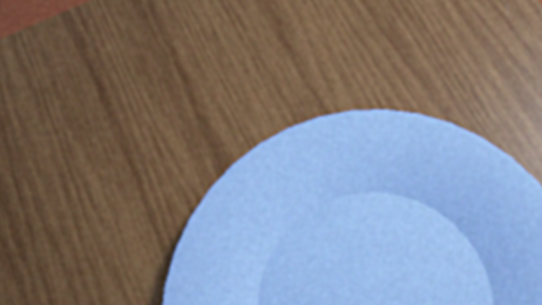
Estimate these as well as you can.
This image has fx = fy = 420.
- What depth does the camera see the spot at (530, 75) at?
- The z-distance from the camera to the spot at (530, 75) is 10.1 in.
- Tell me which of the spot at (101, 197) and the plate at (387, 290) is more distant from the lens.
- Of the pair the spot at (101, 197) and the plate at (387, 290), the one farther out is the spot at (101, 197).
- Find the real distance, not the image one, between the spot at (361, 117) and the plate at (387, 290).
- The distance from the spot at (361, 117) to the plate at (387, 290) is 4.0 in.
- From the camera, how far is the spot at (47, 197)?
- The distance between the lens and the spot at (47, 197) is 11.4 in.
